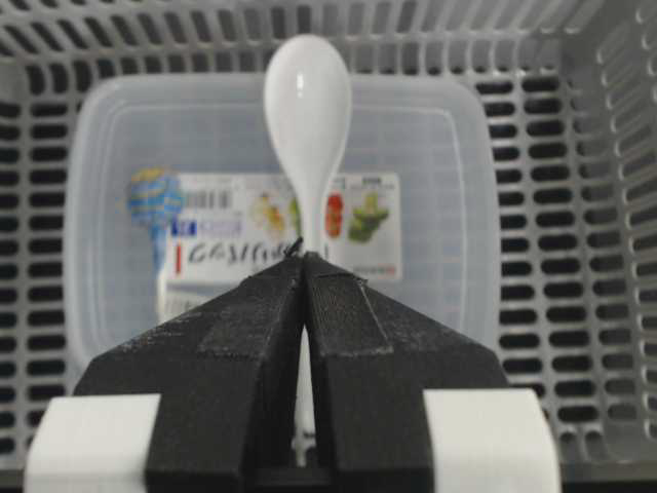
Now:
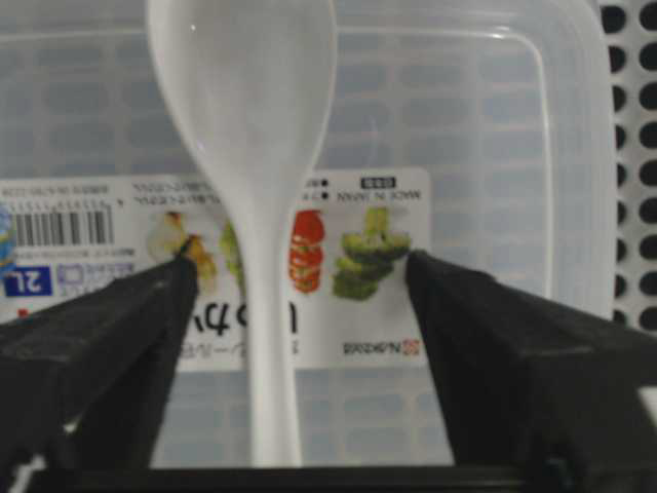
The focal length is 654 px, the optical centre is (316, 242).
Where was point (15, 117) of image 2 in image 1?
[191, 152]
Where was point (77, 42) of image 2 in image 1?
[227, 117]
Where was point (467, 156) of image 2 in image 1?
[426, 178]
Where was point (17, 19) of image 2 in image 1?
[198, 106]
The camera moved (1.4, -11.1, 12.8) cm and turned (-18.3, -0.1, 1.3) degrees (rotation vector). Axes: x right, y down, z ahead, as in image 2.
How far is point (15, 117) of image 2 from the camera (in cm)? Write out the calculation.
Match in image 1: (191, 152)
Lens distortion: small
With the camera's turn undone = (191, 152) rotated by (18.3, 0.1, -1.3) degrees = (175, -75)
Shift in y = -75 - 117 = -192 px
Pixels from centre = -75 - 242 = -317 px
Depth = (focal length * move down - pixels from centre * move ahead) / shift = (654 * (-11.1) - (-317) * 12.8) / (-192) = (-7259.4 - (-4057.6)) / (-192) = -3201.8 / (-192) = 16.7 cm
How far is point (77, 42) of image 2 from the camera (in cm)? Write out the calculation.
Match in image 1: (227, 117)
Lens distortion: small
With the camera's turn undone = (227, 117) rotated by (18.3, 0.1, -1.3) degrees = (211, -120)
Shift in y = -120 - 42 = -162 px
Pixels from centre = -120 - 242 = -362 px
Depth = (focal length * move down - pixels from centre * move ahead) / shift = (654 * (-11.1) - (-362) * 12.8) / (-162) = (-7259.4 - (-4633.6)) / (-162) = -2625.8 / (-162) = 16.2 cm
